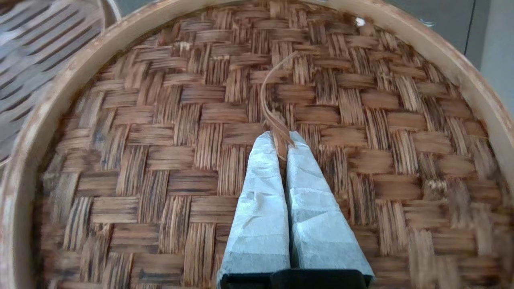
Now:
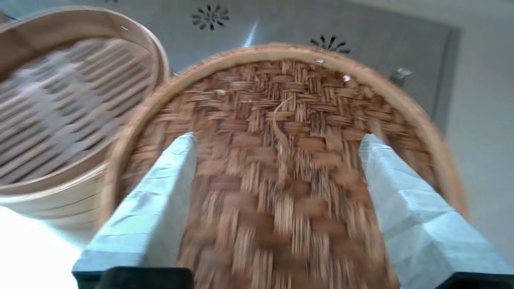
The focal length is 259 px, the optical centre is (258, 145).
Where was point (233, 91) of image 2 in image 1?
[203, 44]
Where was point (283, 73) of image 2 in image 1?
[272, 16]
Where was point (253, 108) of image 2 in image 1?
[231, 67]
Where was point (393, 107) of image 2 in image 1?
[426, 60]
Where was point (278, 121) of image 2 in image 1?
[268, 84]
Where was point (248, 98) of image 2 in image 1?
[224, 53]
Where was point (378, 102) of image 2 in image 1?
[406, 53]
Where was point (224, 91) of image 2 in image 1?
[188, 44]
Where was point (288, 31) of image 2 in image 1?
out of view
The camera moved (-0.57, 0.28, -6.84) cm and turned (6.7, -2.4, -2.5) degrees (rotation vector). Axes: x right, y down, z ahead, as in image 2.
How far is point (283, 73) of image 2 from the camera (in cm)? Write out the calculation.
In image 1: (272, 16)
Lens distortion: small
With the camera's turn undone = (272, 16) rotated by (-6.7, 2.4, 2.5) degrees = (287, 52)
Parallax in y = 52 − 73 = -21 px
Pixels from centre = 52 − 145 = -93 px
Depth = (focal length × move down − pixels from centre × move ahead) ÷ parallax = (259 × 0.28 − (-93) × (-6.84)) ÷ (-21) = (72.52 − 636.12) ÷ (-21) = -563.6 ÷ (-21) = 26.8 cm
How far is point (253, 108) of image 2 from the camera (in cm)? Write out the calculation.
In image 1: (231, 67)
Lens distortion: small
With the camera's turn undone = (231, 67) rotated by (-6.7, 2.4, 2.5) degrees = (245, 98)
Parallax in y = 98 − 108 = -10 px
Pixels from centre = 98 − 145 = -47 px
Depth = (focal length × move down − pixels from centre × move ahead) ÷ parallax = (259 × 0.28 − (-47) × (-6.84)) ÷ (-10) = (72.52 − 321.48) ÷ (-10) = -248.96 ÷ (-10) = 24.9 cm
